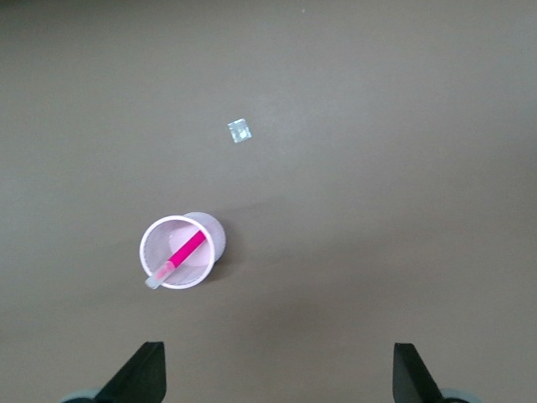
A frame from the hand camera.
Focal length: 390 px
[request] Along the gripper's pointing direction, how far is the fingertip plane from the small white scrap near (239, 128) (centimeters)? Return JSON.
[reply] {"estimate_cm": 39.4}
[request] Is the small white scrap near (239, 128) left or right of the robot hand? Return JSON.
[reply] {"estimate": "left"}
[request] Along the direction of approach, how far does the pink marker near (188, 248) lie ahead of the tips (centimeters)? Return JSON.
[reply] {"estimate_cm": 33.4}
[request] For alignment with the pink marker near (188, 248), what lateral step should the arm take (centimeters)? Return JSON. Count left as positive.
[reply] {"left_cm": 14.2}
